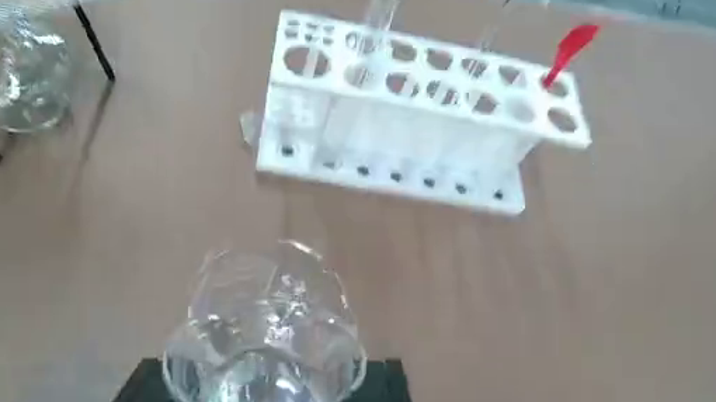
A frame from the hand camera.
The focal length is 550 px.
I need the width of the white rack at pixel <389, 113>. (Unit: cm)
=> 11.9
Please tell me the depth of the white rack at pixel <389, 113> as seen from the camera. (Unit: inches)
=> 14.4
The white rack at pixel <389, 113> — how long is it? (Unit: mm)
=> 246
